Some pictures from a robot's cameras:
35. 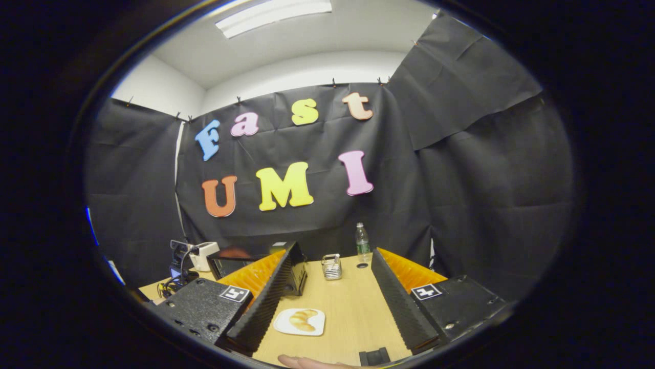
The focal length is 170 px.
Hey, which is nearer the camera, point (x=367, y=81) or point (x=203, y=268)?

point (x=203, y=268)

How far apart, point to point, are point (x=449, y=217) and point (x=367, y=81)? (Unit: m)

1.435 metres

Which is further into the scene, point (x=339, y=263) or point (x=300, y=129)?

point (x=300, y=129)

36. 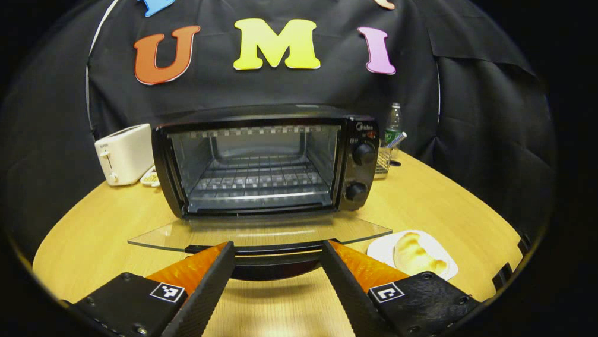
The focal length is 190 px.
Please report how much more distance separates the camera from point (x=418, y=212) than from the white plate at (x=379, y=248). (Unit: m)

0.076 metres

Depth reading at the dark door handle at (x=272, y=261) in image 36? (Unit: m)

0.136 metres

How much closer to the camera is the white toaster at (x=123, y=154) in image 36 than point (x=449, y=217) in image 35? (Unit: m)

0.368 metres

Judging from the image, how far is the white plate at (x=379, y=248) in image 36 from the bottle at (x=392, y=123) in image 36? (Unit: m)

0.467 metres

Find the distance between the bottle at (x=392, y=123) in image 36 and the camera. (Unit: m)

0.548 metres

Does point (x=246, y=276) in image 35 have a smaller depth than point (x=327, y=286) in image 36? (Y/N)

Y

